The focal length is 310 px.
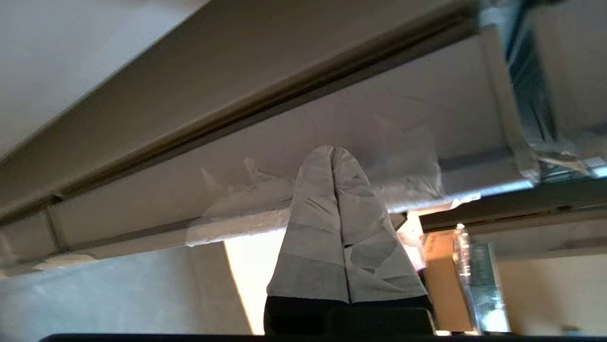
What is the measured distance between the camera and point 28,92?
0.24 metres

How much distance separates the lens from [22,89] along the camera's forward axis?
0.779ft

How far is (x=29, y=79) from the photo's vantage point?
0.23 meters

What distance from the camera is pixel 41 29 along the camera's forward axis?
0.629ft

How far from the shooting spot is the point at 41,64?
0.708 ft

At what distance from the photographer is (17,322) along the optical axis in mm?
824

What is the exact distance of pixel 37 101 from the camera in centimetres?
25.1

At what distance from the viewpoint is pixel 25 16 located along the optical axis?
18.4 cm
